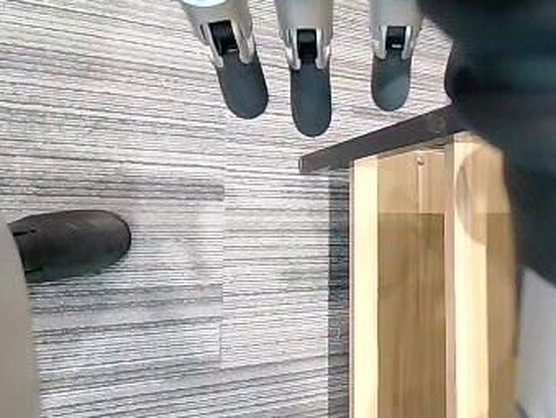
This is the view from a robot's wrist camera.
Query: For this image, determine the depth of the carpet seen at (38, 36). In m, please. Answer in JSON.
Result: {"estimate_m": 0.534}
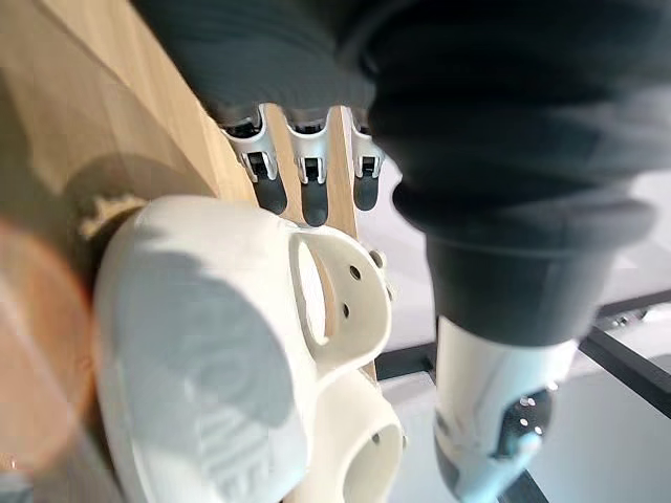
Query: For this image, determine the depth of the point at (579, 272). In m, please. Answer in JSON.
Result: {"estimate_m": 0.052}
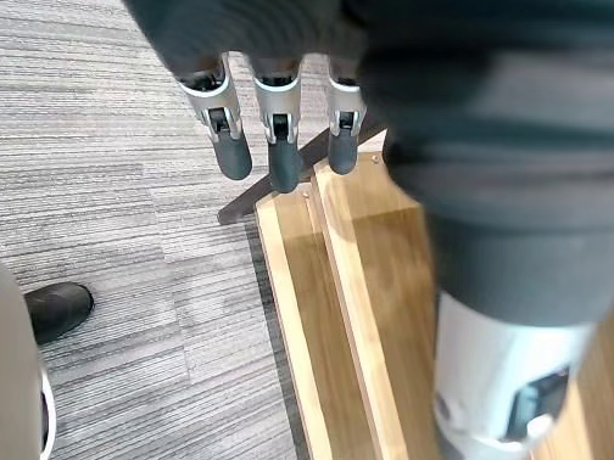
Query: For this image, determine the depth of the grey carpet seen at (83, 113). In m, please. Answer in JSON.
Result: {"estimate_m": 0.547}
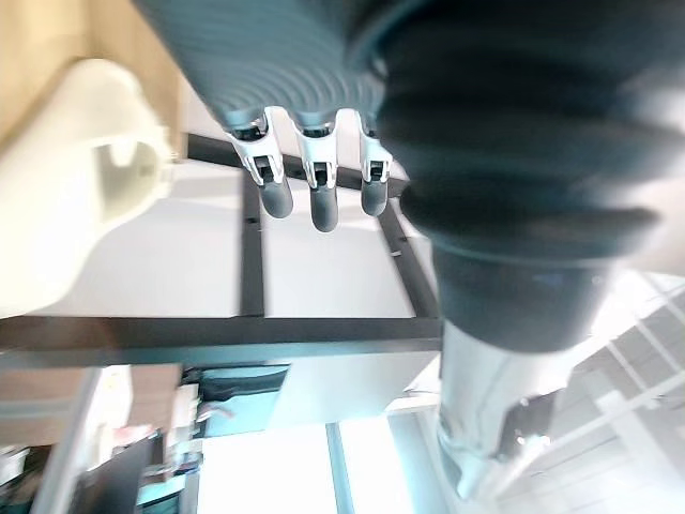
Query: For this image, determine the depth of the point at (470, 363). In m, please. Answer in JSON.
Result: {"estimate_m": 0.066}
